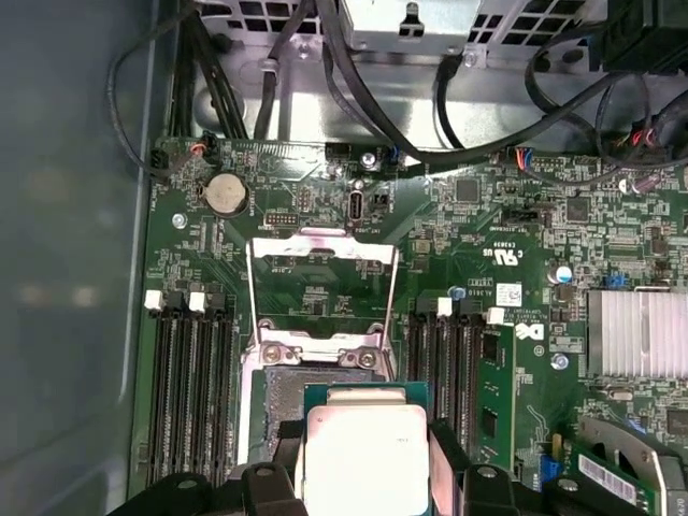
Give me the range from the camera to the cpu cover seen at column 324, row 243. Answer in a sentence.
The distance from the camera to the cpu cover seen at column 324, row 243 is 21.4 cm.

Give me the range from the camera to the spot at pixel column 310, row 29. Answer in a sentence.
The distance from the camera to the spot at pixel column 310, row 29 is 22.9 cm.

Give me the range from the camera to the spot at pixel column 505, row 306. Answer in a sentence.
The distance from the camera to the spot at pixel column 505, row 306 is 21.7 cm.

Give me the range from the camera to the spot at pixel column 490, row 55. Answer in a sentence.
The distance from the camera to the spot at pixel column 490, row 55 is 24.0 cm.

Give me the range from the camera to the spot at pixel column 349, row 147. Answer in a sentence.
The distance from the camera to the spot at pixel column 349, row 147 is 21.9 cm.

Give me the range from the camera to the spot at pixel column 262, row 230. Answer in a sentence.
The distance from the camera to the spot at pixel column 262, row 230 is 21.8 cm.

